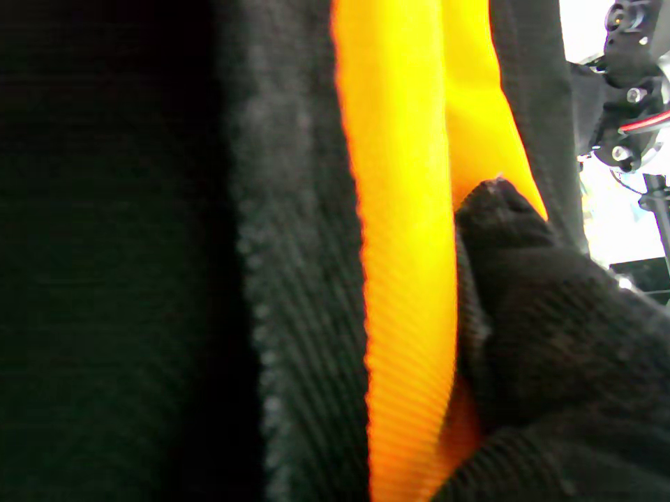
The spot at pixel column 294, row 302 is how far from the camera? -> It's roughly 7.1 cm from the lens.
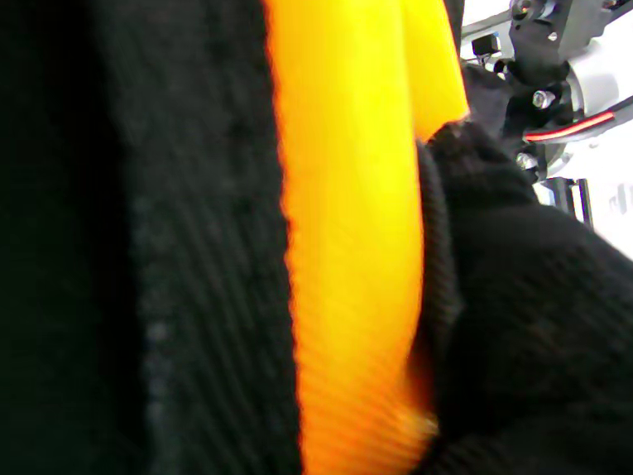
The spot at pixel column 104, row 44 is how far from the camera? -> It's roughly 6.3 cm from the lens.
